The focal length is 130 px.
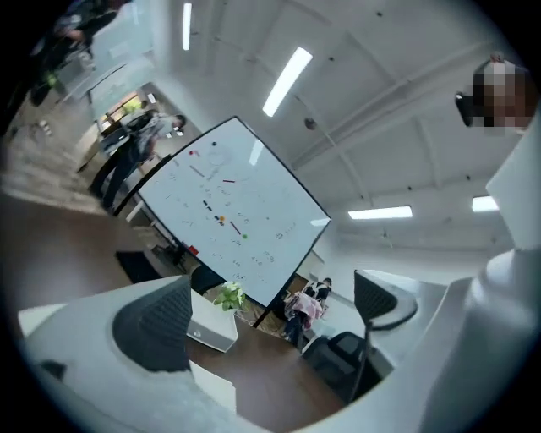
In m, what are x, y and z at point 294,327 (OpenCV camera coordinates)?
(0.158, 0.822, 0.737)

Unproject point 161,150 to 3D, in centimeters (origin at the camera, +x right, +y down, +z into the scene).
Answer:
(-376.7, -213.8, 323.6)

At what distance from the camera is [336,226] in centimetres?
409.8

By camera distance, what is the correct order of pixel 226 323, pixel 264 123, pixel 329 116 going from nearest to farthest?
1. pixel 226 323
2. pixel 329 116
3. pixel 264 123

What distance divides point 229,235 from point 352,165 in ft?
9.157

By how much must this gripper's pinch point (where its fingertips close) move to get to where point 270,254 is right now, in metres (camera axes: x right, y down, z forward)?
(-0.020, 0.231, 0.754)

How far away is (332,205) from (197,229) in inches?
152.31

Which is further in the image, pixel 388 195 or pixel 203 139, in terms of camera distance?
pixel 388 195

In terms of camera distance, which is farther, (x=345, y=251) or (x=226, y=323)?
(x=345, y=251)

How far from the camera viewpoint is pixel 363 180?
246.6 cm

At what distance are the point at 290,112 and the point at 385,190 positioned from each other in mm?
2757

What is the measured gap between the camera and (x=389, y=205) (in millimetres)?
2236

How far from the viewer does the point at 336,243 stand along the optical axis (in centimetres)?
406.4

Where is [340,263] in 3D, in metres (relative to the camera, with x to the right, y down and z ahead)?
(2.076, 1.518, 3.519)

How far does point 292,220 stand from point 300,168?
2849mm

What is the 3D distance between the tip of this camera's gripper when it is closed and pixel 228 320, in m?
0.444

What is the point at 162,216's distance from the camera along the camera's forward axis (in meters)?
0.643

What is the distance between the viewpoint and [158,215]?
633 millimetres

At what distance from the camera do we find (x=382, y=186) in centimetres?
220.8

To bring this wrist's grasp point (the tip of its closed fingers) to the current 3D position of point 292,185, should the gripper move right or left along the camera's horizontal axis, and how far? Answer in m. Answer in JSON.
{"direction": "right", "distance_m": 0.144}

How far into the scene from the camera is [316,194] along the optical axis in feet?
12.669

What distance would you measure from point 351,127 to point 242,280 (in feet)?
9.192

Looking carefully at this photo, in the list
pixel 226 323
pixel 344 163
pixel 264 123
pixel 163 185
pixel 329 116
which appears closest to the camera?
pixel 226 323

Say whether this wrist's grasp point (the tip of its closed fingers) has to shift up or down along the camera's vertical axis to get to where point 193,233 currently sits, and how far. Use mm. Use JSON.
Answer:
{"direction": "down", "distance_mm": 67}

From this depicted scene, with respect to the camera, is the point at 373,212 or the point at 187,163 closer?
the point at 187,163

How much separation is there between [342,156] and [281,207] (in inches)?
91.01

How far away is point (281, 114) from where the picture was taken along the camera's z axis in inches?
105.35
